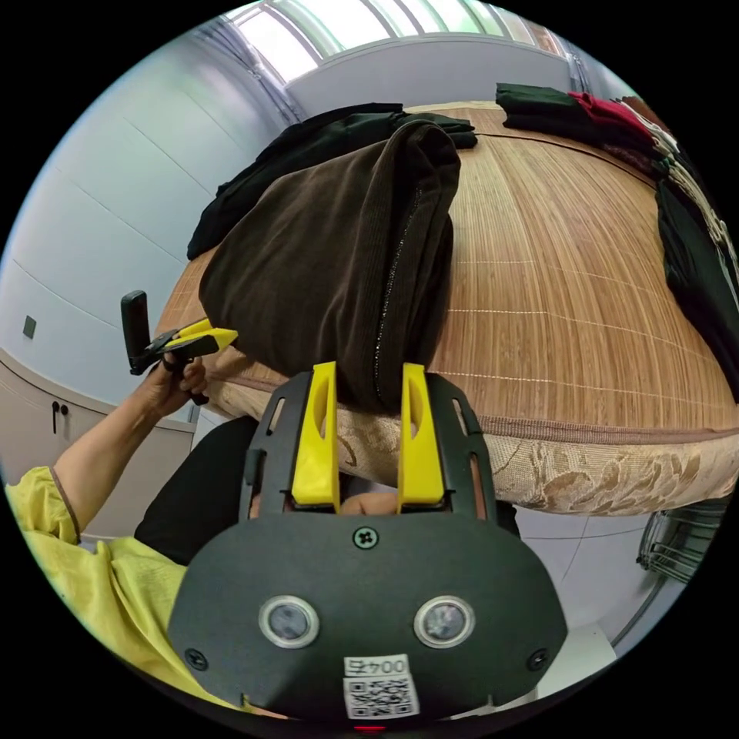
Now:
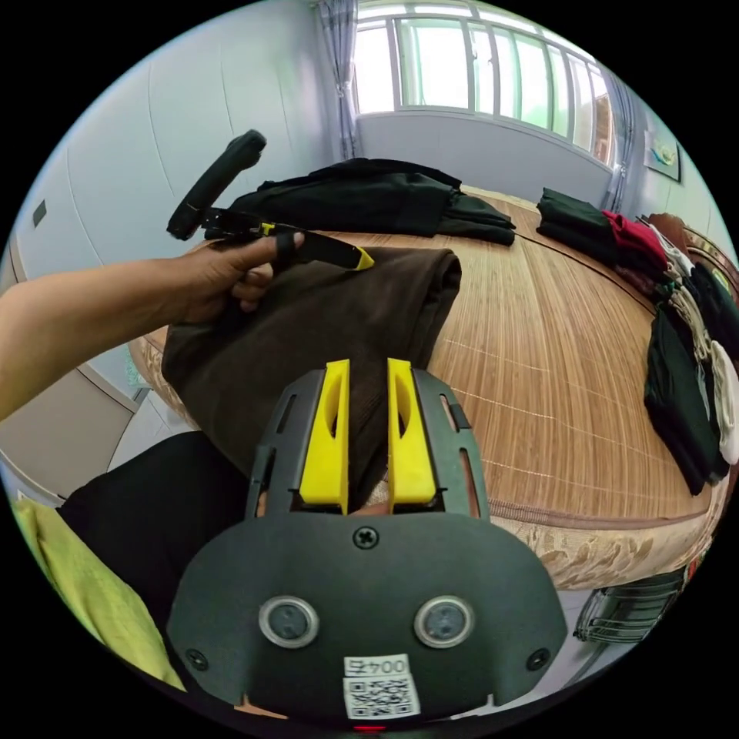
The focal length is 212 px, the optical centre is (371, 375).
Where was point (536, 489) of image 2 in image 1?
[531, 398]
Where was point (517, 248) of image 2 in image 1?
[482, 147]
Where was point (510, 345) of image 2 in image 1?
[482, 245]
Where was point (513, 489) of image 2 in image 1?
[501, 402]
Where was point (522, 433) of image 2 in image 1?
[505, 336]
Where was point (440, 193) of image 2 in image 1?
[380, 123]
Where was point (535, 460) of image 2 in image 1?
[526, 365]
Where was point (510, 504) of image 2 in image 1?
[500, 418]
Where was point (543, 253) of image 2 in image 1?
[514, 145]
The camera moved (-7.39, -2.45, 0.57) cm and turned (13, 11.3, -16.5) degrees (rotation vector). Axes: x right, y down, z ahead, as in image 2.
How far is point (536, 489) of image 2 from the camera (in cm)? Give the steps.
Same point in image 1: (531, 398)
Lens distortion: too large to triangulate
Estimated depth ≈ 15.5 cm
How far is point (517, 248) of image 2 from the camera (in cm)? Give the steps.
Same point in image 1: (482, 147)
Lens distortion: too large to triangulate
Estimated depth ≈ 44.0 cm
